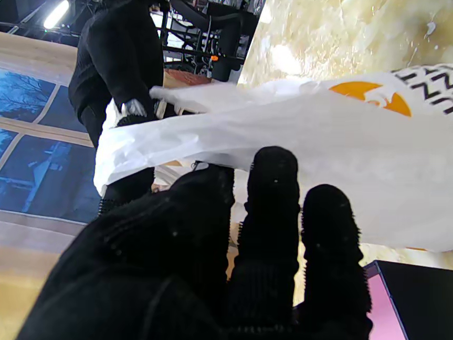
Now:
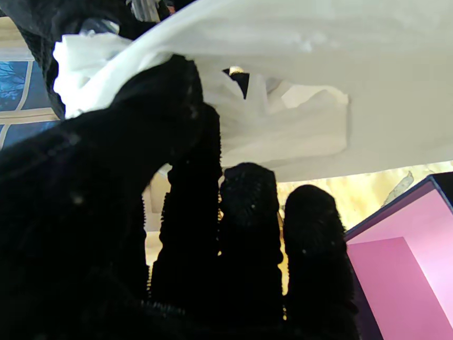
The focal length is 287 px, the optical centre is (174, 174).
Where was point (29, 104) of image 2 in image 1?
[46, 121]
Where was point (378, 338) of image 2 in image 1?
out of view
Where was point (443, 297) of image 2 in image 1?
out of view
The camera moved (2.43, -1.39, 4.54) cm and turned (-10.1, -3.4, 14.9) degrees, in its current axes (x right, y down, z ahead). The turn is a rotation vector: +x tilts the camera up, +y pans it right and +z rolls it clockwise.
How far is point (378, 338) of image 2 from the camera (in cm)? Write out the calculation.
Same point in image 1: out of view, so can't triangulate
Depth ≈ 21.6 cm
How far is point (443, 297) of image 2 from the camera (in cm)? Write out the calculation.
Same point in image 1: out of view, so can't triangulate
Depth ≈ 22.6 cm
